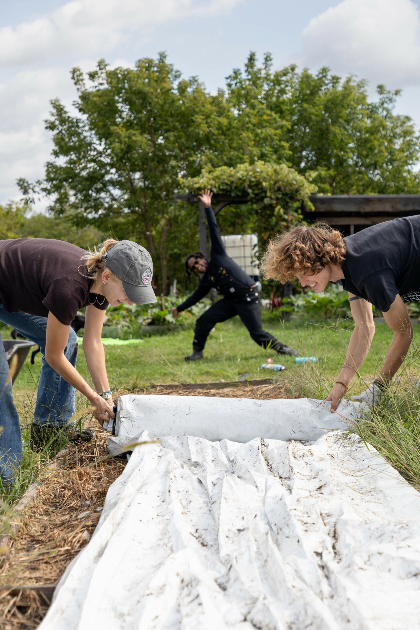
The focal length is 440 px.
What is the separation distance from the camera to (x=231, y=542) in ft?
5.14

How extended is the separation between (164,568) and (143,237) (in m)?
17.9

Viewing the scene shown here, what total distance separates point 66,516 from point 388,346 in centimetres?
428

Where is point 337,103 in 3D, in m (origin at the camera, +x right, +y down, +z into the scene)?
(6.33, -10.46, 21.92)

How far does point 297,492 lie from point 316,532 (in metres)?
0.31

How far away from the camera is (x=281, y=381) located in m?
3.68

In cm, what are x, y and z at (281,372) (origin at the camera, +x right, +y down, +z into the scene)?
(62, 50, 383)

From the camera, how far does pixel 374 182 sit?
22.8 meters

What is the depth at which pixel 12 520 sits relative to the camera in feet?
5.90

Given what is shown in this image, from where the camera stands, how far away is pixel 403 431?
2158 mm

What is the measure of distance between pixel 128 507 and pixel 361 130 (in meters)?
24.2

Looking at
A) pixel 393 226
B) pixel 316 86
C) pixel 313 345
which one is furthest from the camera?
pixel 316 86

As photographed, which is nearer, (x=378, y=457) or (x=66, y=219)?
(x=378, y=457)

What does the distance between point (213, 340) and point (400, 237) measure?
4947 millimetres

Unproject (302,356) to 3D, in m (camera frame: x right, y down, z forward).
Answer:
(0.78, 0.35, 3.72)

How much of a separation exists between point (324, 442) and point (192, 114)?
51.1 feet

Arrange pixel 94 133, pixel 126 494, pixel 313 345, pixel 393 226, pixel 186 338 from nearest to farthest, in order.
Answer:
pixel 126 494
pixel 393 226
pixel 313 345
pixel 186 338
pixel 94 133

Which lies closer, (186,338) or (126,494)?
(126,494)

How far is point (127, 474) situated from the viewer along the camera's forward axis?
2133mm

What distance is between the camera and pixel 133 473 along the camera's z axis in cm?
207

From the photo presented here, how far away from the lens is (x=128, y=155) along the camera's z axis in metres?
15.6

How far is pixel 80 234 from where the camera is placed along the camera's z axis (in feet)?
101

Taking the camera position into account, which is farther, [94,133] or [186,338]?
[94,133]
